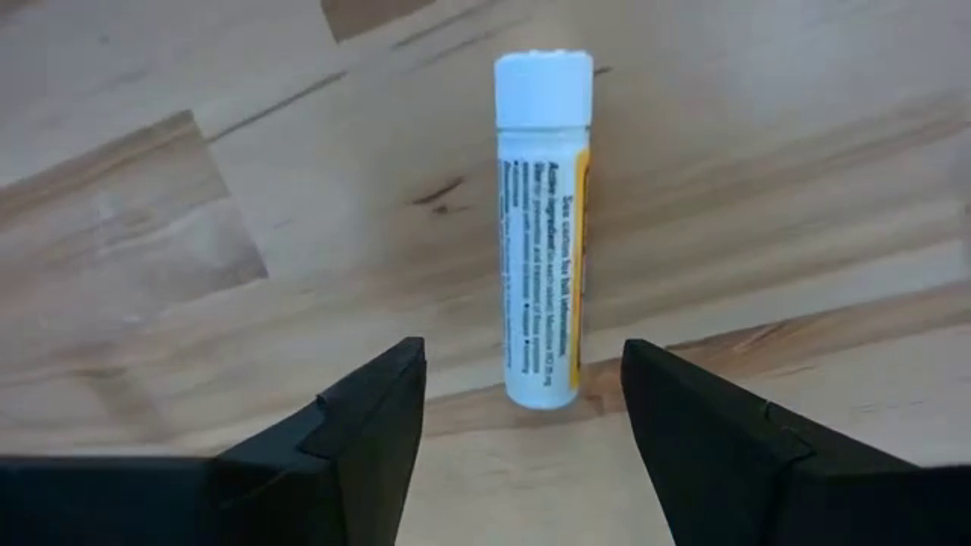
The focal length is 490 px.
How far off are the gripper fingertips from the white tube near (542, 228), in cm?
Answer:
I'd put it at 3.1 cm.
